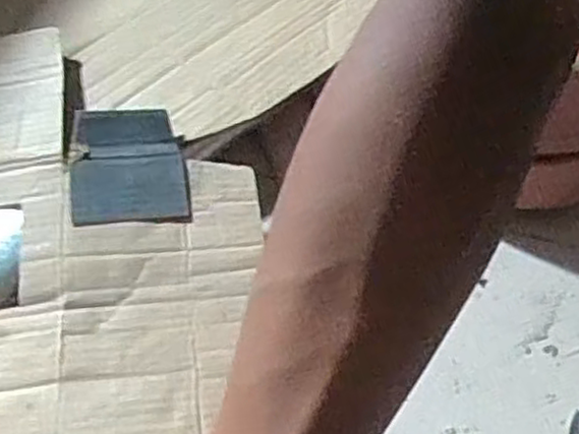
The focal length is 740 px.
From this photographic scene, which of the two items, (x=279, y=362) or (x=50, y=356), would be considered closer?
(x=279, y=362)

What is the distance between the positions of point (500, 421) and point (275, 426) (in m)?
0.270

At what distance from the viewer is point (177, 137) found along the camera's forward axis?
56.2 centimetres

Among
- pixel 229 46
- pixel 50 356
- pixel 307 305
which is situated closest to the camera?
pixel 307 305

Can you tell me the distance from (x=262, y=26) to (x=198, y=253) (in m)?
0.232

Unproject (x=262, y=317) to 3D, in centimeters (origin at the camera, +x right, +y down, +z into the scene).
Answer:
(-1.0, 3.5, 25.7)

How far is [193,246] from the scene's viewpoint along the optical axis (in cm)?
52.6

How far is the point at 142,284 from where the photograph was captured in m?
0.506

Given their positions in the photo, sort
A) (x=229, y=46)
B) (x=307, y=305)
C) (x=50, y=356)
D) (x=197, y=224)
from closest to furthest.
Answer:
(x=307, y=305) < (x=50, y=356) < (x=197, y=224) < (x=229, y=46)

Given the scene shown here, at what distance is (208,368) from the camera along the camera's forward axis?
1.567 ft

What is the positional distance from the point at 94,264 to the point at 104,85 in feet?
0.543

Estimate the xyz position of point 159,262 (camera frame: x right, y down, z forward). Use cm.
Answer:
(-9.1, 3.2, 51.5)

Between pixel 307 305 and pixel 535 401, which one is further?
pixel 535 401

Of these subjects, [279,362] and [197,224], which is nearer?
[279,362]

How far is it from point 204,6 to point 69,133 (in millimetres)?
182

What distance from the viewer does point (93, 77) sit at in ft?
1.953

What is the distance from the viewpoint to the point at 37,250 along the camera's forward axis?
1.661ft

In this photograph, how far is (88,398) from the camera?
46.2 cm

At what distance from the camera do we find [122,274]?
506 millimetres

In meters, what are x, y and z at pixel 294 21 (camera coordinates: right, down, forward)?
(0.004, -0.174, 0.650)

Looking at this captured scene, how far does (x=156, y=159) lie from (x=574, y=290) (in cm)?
31.4

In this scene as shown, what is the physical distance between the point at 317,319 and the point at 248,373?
0.033m

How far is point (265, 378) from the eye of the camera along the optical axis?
0.248 metres
